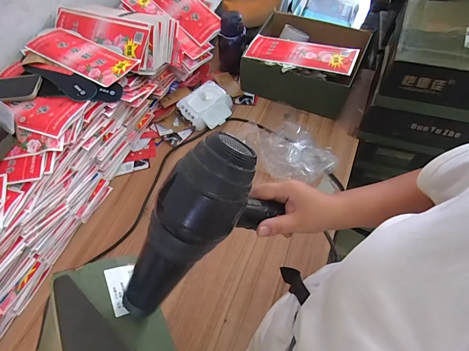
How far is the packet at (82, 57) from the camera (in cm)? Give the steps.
Edge pixels: (35, 37), (124, 75)
Physical size: about 24.7 cm
Size in pixels = sqrt((124 - 35)^2 + (75 - 37)^2) = 97 px
Focal length: about 300 px
Depth = focal length * physical size / size in pixels = 300 * 24.7 / 97 = 76.4 cm
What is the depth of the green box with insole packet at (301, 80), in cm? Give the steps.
Edge pixels: (244, 52), (352, 87)
Physical size: about 35.4 cm
Size in pixels = sqrt((352 - 244)^2 + (87 - 52)^2) = 114 px
Depth = focal length * physical size / size in pixels = 300 * 35.4 / 114 = 93.2 cm
